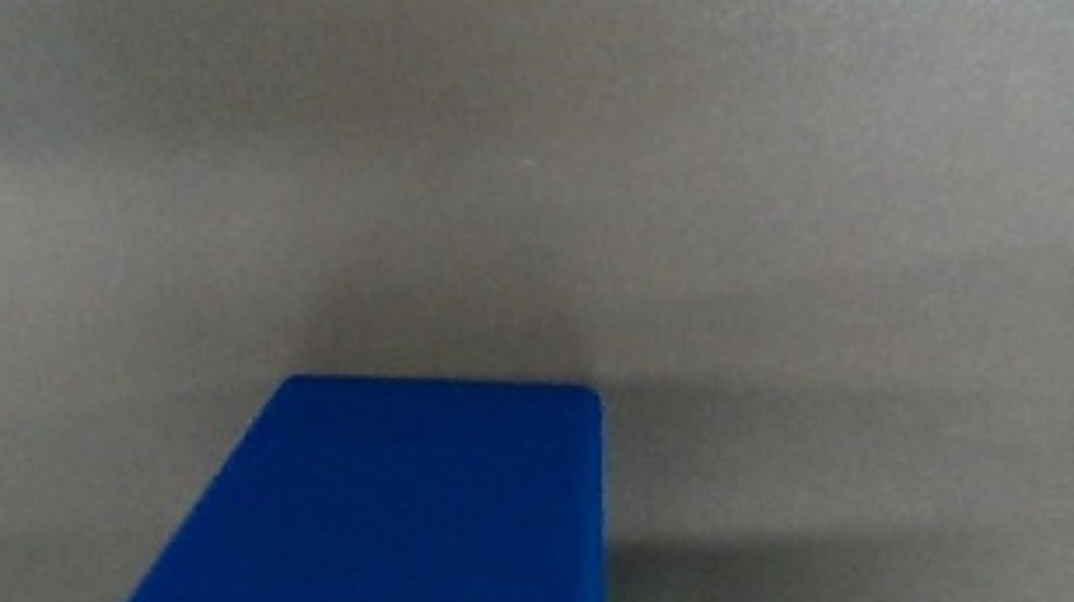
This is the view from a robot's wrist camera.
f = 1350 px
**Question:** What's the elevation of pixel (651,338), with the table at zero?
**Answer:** 0 mm

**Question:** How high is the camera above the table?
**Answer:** 178 mm

